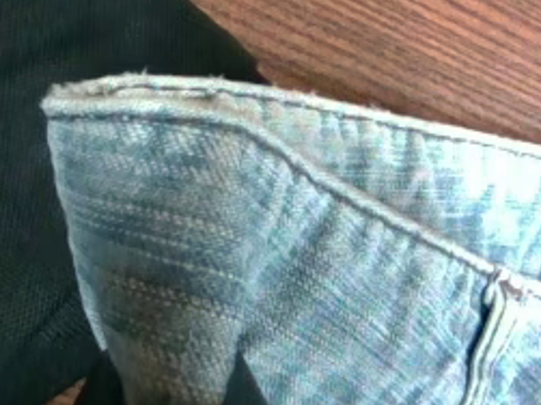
Say how far point (x=511, y=350) is from point (x=514, y=373). Answer in a sentence. Measured in 3D, the distance from point (x=511, y=350) to point (x=514, y=373) is 0.7 cm.
Could you tell me how far apart point (x=328, y=253) and point (x=421, y=138) really are? Tell me briefly. Straight-line distance, point (x=328, y=253) to point (x=421, y=138): 3.4 cm.
What's the depth to point (x=514, y=373)? Answer in a sentence. In camera coordinates, point (x=514, y=373) has a depth of 18.6 cm.
Distance of point (x=22, y=59) from the lens? Answer in a sentence. From the lens, point (x=22, y=59) is about 12.6 cm away.
Estimate the camera's range to point (x=378, y=326). Answer in a sentence. Relative to the camera, point (x=378, y=326) sits at a depth of 16.6 cm.
Please tell me the depth of point (x=393, y=395) as seen from the camera. Answer in a sentence. In this image, the depth of point (x=393, y=395) is roughly 17.3 cm.
What is the depth value of point (x=328, y=253)? Answer in a sentence. The estimated depth of point (x=328, y=253) from the camera is 15.7 cm.
dist point (x=378, y=326) to point (x=22, y=59)? Answer in a sentence. In the real scene, point (x=378, y=326) and point (x=22, y=59) are separated by 9.8 cm, point to point.
